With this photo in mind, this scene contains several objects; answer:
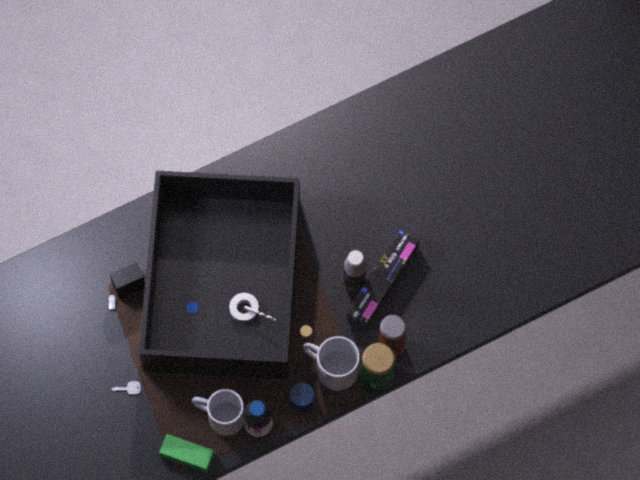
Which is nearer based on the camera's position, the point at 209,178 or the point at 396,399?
the point at 209,178

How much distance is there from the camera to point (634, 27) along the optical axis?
4.97 meters

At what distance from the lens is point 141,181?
5.75 metres

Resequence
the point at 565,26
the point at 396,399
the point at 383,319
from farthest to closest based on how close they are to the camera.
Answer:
the point at 396,399
the point at 565,26
the point at 383,319

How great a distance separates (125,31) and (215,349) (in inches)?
56.67

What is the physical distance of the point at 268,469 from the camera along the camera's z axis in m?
5.49

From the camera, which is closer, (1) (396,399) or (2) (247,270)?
(2) (247,270)

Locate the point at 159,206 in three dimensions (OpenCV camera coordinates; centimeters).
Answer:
(-33.5, -7.0, 475.3)

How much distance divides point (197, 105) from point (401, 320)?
1.41m

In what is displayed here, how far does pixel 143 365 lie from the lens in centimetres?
466.1

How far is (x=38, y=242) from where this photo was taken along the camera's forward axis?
5.69 meters

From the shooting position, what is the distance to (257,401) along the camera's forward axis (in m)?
4.55

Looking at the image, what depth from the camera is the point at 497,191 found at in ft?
15.88

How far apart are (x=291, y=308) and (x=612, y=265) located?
27.19 inches

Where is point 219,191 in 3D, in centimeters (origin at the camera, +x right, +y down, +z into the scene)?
(-21.2, -10.2, 479.1)

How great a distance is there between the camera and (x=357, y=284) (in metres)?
4.73

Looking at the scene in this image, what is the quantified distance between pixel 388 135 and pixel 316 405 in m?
0.62
